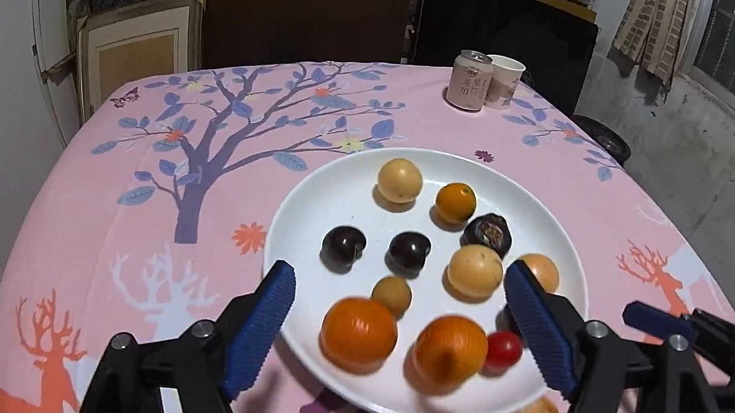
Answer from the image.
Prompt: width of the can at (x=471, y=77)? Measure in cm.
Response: 6 cm.

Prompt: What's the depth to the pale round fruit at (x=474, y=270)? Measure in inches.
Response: 9 in.

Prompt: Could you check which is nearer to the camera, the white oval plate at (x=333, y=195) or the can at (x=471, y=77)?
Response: The white oval plate.

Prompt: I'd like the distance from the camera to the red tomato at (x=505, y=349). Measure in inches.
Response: 7 in.

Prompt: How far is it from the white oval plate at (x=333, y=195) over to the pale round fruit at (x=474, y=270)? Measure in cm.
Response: 14 cm.

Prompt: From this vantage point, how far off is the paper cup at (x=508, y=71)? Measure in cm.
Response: 48 cm.

